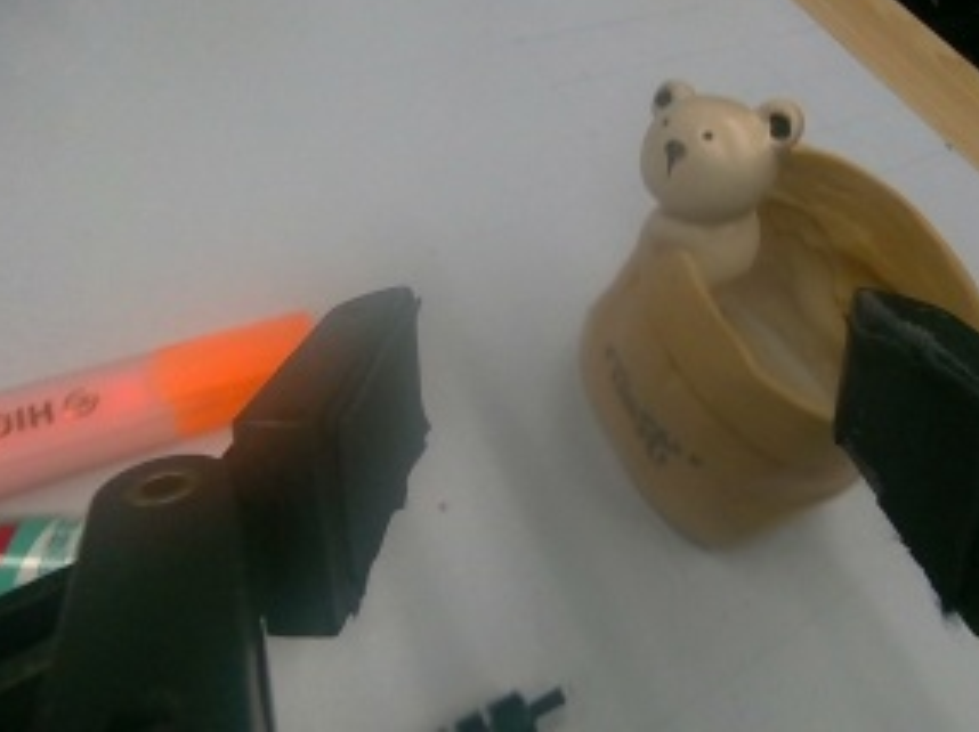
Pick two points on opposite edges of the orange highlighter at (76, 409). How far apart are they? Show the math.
Real size ~ 2.2 cm
Endpoints: (68, 379), (91, 465)
Apparent size = sqrt((91 - 68)**2 + (465 - 379)**2) = 89 px
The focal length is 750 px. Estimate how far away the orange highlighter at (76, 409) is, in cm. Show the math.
Depth = focal length * real size / apparent size = 750 * 2.2 / 89 = 18.5 cm
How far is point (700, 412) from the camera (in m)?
0.160
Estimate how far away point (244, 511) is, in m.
0.072
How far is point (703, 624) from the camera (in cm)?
18.8
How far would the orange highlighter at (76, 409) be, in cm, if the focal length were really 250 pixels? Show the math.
Depth = focal length * real size / apparent size = 250 * 2.2 / 89 = 6.2 cm
